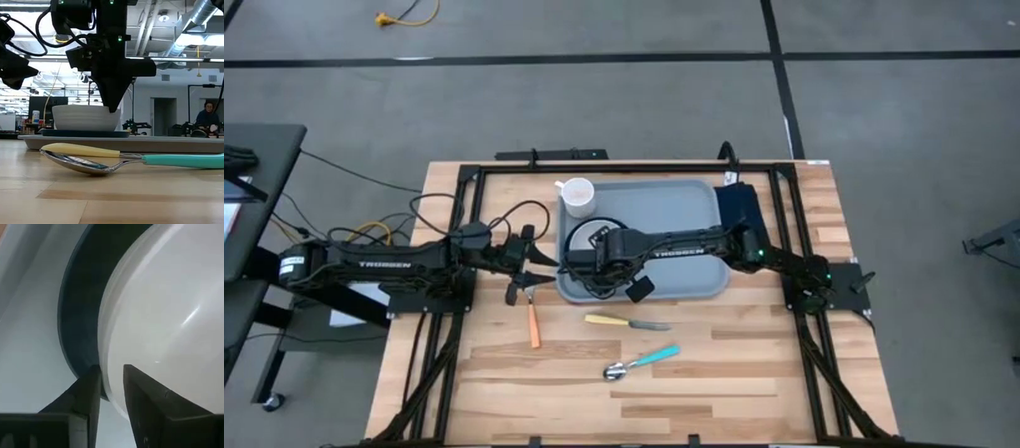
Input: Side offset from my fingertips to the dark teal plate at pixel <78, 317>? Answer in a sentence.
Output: The arm's lateral step to align the jaws with the dark teal plate at pixel <78, 317> is 1.9 centimeters to the left.
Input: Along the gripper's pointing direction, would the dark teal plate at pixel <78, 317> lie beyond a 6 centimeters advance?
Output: nope
